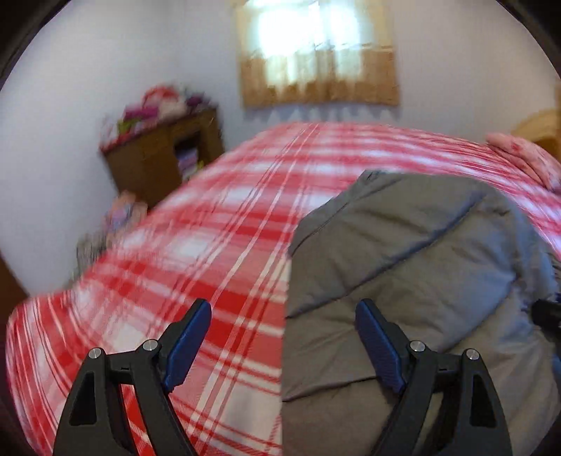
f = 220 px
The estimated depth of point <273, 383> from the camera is 6.2 inches.
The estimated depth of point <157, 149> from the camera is 51.0 inches.
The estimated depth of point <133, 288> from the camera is 10.1 inches.
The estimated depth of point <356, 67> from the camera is 53.7 inches.
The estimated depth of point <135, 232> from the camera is 15.3 inches.
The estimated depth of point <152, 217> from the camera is 16.7 inches.
